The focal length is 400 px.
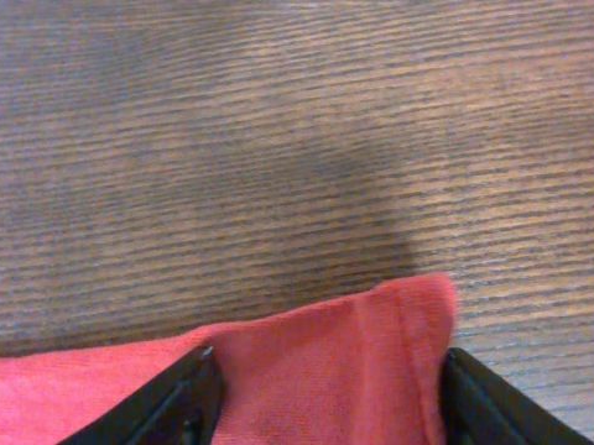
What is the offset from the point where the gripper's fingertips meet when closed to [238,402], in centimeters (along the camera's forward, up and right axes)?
(0.1, -0.8, -2.1)

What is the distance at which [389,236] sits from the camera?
0.101 meters

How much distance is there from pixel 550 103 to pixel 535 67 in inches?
0.42

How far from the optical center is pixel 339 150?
0.105 meters

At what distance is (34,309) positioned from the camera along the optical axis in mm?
108

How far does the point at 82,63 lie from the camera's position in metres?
0.115

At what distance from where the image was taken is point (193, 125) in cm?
11.0

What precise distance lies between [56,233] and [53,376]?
0.036 meters

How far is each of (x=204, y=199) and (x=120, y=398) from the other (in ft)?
0.170

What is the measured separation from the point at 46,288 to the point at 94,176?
0.103 feet

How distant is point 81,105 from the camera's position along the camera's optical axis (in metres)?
0.113

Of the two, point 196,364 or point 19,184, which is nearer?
point 196,364

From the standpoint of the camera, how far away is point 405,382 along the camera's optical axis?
3.55 inches

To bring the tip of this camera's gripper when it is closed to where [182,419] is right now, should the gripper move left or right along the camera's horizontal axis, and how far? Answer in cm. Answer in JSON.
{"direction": "left", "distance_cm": 2.8}

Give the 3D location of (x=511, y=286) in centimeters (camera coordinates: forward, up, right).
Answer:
(9.7, -1.6, 5.4)

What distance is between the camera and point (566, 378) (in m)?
0.093

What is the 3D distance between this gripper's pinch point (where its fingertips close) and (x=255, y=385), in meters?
0.017

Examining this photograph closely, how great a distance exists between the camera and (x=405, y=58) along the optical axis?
10.6 centimetres

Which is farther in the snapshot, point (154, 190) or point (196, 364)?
point (154, 190)

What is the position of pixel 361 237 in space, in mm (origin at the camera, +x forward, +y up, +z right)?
(102, -4, 17)

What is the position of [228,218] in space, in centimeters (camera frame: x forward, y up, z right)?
(10.6, 0.1, -1.7)

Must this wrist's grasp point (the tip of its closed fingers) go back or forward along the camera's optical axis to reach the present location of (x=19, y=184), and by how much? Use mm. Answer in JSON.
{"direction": "forward", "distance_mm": 17}

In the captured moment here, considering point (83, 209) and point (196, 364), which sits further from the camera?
point (83, 209)

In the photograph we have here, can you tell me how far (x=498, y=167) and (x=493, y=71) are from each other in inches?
1.05

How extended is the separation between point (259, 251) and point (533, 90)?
8.4 cm
